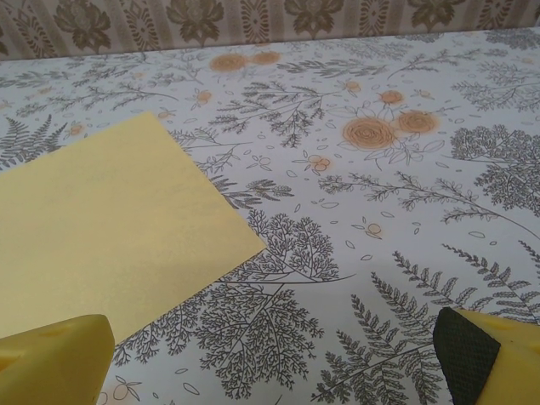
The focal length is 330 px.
Prompt: Distance of the sheet located at <109, 228> from the lens? Report lengths in millimeters. Tell me briefly.
Response: About 219 millimeters from the camera.

Prompt: Depth-wise, how much farther is the surface at <343, 72> than the surface at <189, 202>? Report lengths in millimeters. Answer in a sentence.
Response: My estimate is 97 millimeters.

Prompt: What's the depth to the surface at <258, 265>? Report lengths in millimeters. Tell me briefly.
Response: Somewhere near 193 millimeters.

Prompt: Tell me the depth offset from the surface at <466, 394> to the surface at <300, 156>. Report lengths in millimeters. Tell me briefly.
Response: By about 170 millimeters.

Prompt: Which has more distance from the camera: the surface at <192, 77> or the surface at <49, 211>? Answer in a sentence.
Response: I think the surface at <192, 77>.

